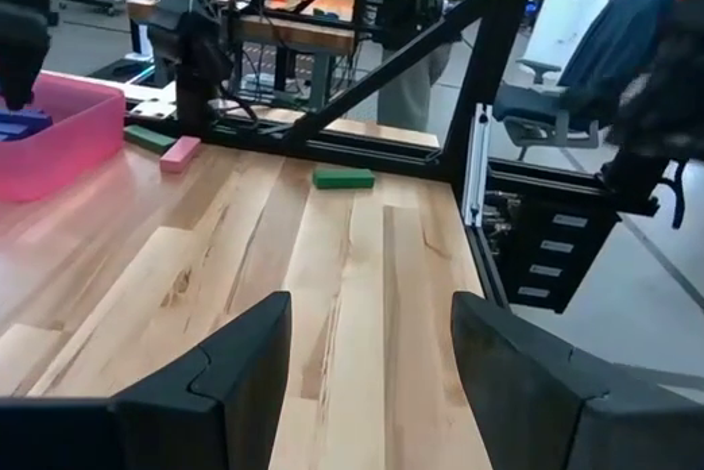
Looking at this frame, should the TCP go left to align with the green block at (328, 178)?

Yes

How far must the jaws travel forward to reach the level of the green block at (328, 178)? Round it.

Approximately 43 centimetres

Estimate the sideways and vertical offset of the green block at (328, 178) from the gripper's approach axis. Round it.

2 centimetres to the left, 6 centimetres down

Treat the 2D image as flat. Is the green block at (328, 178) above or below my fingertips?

Above

